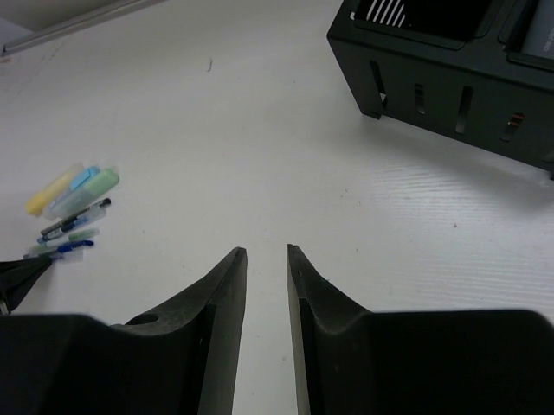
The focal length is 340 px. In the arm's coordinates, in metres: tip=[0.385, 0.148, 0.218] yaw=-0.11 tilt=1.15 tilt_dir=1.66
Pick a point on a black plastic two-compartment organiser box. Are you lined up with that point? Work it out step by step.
Black plastic two-compartment organiser box: at (460, 69)
Going straight down, the gripper lands at: (359, 272)
Offset right in the picture: about 0.091 m
Offset up in the picture: about 0.103 m
Picture right, in the arm's axes = (cos(yaw), sin(yaw)) = (cos(-0.11), sin(-0.11)) = (0.994, -0.110)
Picture up, in the arm's axes = (-sin(yaw), cos(yaw)) = (0.110, 0.994)
Move = offset right * picture right + offset up * picture up = 0.091 * (0.994, -0.110) + 0.103 * (0.110, 0.994) = (0.102, 0.092) m
Target = tip + move = (0.385, 0.148) + (0.102, 0.092) = (0.487, 0.240) m
Length of the move = sqrt(0.102^2 + 0.092^2) = 0.137 m
Lined up (within 0.02 m)? 0.137 >= 0.02, so no
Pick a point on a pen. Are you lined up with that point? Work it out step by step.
Pen: at (106, 202)
Going straight down, the gripper lands at: (359, 272)
Offset right in the picture: about -0.334 m
Offset up in the picture: about 0.105 m
Picture right, in the arm's axes = (cos(yaw), sin(yaw)) = (cos(-0.11), sin(-0.11)) = (0.994, -0.110)
Picture up, in the arm's axes = (-sin(yaw), cos(yaw)) = (0.110, 0.994)
Move = offset right * picture right + offset up * picture up = -0.334 * (0.994, -0.110) + 0.105 * (0.110, 0.994) = (-0.320, 0.141) m
Target = tip + move = (0.385, 0.148) + (-0.320, 0.141) = (0.065, 0.289) m
Length of the move = sqrt((-0.320)^2 + 0.141^2) = 0.350 m
Lined up (within 0.02 m)? 0.350 >= 0.02, so no
